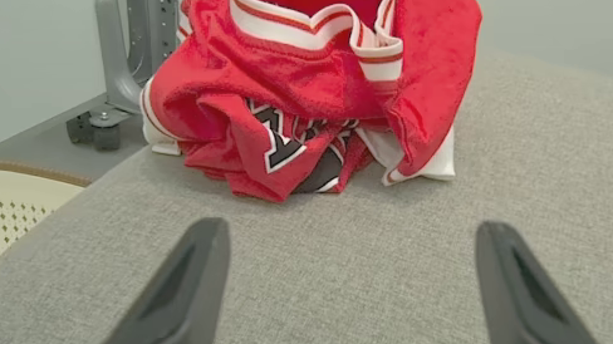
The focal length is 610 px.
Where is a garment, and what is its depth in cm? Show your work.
Location: (308, 84)
Edges: (155, 75), (476, 34)
Apparent size = sqrt((476 - 155)^2 + (75 - 34)^2) = 324 px
True size: about 17.3 cm
Depth = focal length * true size / apparent size = 610 * 17.3 / 324 = 32.6 cm
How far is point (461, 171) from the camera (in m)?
0.359
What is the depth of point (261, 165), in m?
0.304
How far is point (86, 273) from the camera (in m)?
0.286
